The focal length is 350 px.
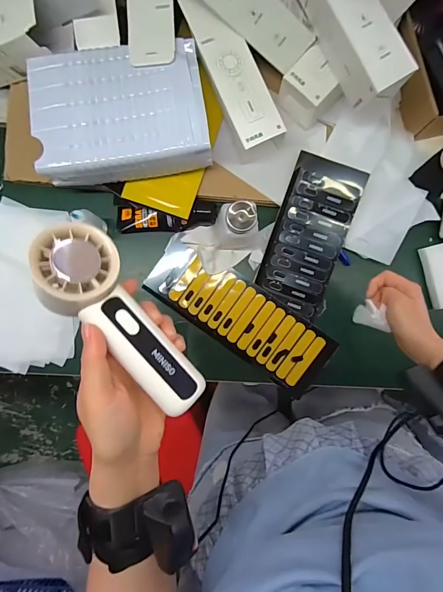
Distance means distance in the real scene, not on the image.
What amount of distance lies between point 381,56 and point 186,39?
25.4 cm

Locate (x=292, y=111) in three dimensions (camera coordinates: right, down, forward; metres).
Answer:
(0.109, -0.283, 0.531)

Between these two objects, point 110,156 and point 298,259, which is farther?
point 298,259

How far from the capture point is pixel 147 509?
24.2 centimetres

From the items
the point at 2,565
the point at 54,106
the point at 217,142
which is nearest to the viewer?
the point at 54,106

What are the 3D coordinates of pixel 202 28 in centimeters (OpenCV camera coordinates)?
(-2.6, -36.5, 47.4)

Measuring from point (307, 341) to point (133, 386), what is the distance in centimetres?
36.1

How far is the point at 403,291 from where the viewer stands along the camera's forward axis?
433mm

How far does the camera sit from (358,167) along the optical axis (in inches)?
20.96

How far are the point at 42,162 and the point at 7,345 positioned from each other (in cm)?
29.3

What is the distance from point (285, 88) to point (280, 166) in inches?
4.25

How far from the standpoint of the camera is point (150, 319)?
0.26m

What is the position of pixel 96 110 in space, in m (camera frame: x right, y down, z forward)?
(-0.168, -0.249, 0.465)

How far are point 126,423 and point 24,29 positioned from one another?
0.51m

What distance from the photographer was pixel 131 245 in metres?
0.57

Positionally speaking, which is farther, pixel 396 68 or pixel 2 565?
pixel 2 565

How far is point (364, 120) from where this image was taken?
1.740 ft

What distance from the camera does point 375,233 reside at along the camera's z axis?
21.58 inches

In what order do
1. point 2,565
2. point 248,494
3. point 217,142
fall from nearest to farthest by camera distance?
point 248,494 < point 217,142 < point 2,565

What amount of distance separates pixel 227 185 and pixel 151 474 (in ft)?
1.38

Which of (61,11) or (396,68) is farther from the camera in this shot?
(61,11)

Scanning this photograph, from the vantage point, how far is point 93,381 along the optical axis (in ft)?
0.76

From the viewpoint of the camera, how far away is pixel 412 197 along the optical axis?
54.7 cm
